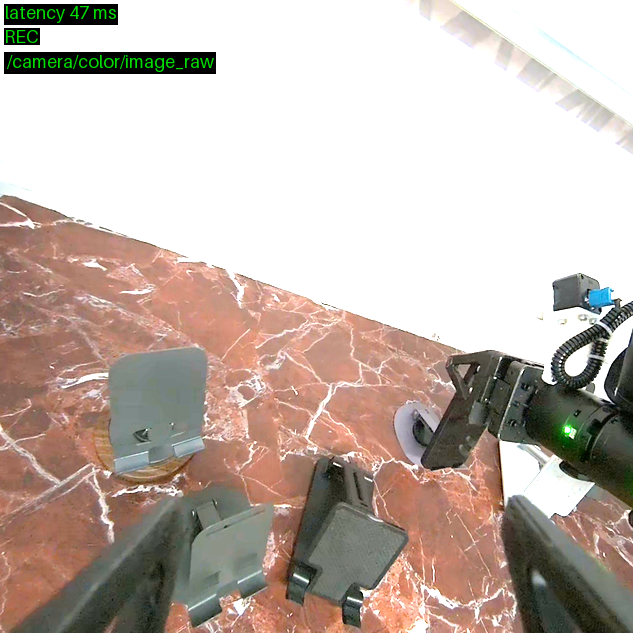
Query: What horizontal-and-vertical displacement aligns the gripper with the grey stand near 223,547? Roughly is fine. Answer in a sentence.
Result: Centering the claw on the grey stand near 223,547 means moving it 0.08 m to the left and 0.16 m down.
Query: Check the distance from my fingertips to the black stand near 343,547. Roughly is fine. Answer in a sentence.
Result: Distance from the claw tips to the black stand near 343,547 is estimated at 0.23 m.
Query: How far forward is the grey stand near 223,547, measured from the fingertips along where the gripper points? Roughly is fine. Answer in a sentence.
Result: The grey stand near 223,547 lies ahead of the gripper tips, along the gripper axis, by 0.10 m.
